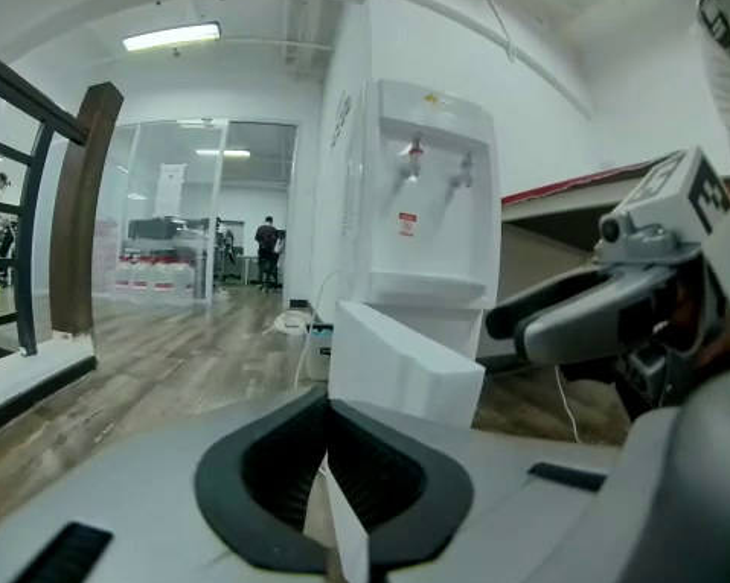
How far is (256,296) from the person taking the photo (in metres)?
3.413

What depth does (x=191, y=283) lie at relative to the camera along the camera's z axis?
6.799 feet

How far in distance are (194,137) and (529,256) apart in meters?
3.639

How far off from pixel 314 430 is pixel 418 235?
0.400 meters

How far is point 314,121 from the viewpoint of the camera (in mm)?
2555

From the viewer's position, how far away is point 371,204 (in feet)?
1.244

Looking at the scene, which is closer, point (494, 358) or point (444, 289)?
point (444, 289)

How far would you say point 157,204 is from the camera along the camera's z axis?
2.030 metres

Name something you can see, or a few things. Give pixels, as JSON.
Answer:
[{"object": "white water dispenser", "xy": [422, 198]}]

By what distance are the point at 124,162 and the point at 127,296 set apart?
1.876 metres

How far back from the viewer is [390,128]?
14.99 inches

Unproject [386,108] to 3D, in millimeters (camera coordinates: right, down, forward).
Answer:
(51, -339, 364)

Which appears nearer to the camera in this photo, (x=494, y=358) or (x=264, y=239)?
(x=494, y=358)

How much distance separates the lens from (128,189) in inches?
73.18

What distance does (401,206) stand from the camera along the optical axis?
0.421m

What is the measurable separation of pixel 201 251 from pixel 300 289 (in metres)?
1.340

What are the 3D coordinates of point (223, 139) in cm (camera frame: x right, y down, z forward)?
(-171.8, -195.7, 221.6)
